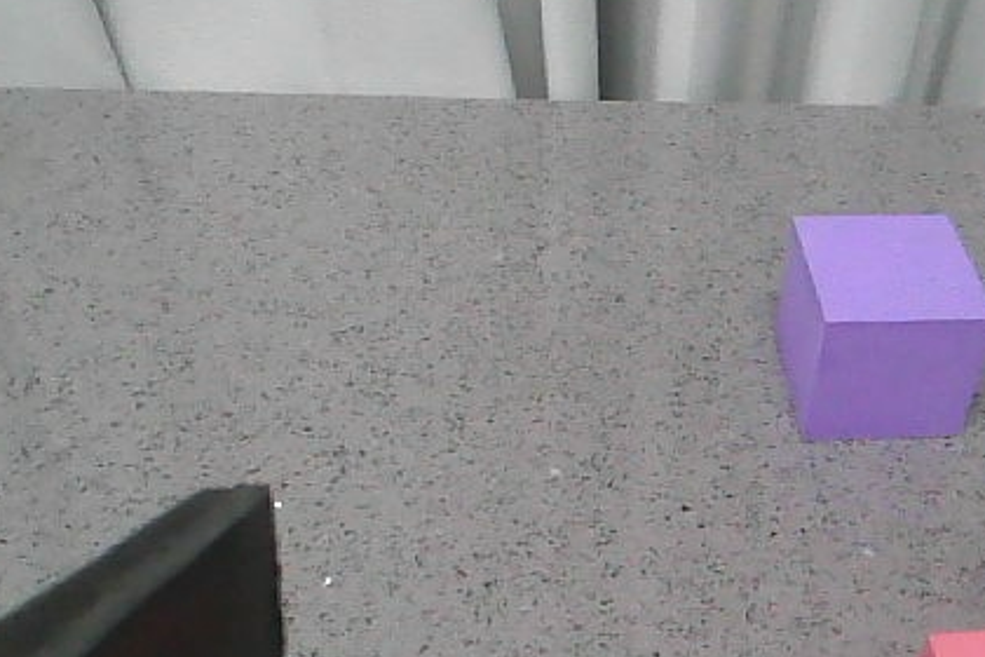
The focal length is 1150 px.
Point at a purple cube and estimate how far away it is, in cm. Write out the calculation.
Position in the image: (887, 327)
Endpoints: (886, 217), (890, 438)
Size in the image = sqrt((890 - 886)**2 + (438 - 217)**2) = 221 px
Real size ~ 8.2 cm
Depth = focal length * real size / size in the image = 1150 * 8.2 / 221 = 42.7 cm
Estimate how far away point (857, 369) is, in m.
0.405
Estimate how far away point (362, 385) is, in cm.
44.1
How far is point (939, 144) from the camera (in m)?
0.591
